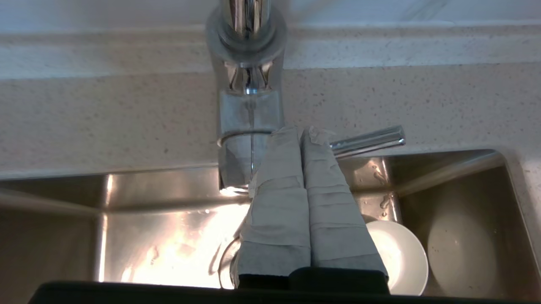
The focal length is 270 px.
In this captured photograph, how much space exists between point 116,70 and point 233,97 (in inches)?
5.60

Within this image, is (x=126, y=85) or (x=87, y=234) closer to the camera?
(x=126, y=85)

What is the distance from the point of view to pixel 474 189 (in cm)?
31.3

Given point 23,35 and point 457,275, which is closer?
point 23,35

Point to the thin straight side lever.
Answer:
(367, 142)

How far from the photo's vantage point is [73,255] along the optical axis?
14.82 inches

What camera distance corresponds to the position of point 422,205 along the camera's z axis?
407 mm

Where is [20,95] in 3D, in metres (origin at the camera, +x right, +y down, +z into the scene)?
(-0.232, -0.053, 0.249)

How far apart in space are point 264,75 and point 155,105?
120 millimetres

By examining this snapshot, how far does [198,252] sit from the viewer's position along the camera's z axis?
438 mm

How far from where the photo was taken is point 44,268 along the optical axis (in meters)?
0.329

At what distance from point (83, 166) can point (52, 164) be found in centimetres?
2.6

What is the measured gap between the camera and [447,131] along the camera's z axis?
27.1 centimetres

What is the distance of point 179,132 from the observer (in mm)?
249

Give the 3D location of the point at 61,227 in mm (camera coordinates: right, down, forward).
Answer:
(-279, 99, 357)

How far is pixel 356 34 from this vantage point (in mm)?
243

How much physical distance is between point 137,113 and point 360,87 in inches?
8.57

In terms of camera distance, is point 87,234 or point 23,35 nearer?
point 23,35
